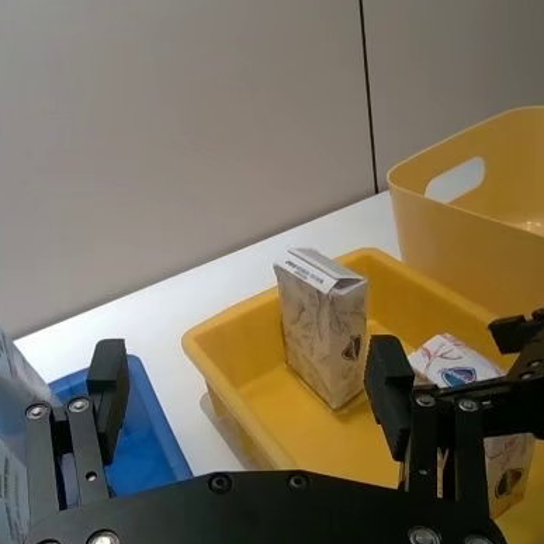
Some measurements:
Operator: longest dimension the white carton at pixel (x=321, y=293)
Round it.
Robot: around 11 cm
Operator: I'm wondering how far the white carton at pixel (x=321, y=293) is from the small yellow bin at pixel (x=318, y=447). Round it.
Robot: around 11 cm
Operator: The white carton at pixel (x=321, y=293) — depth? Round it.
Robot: around 37 cm
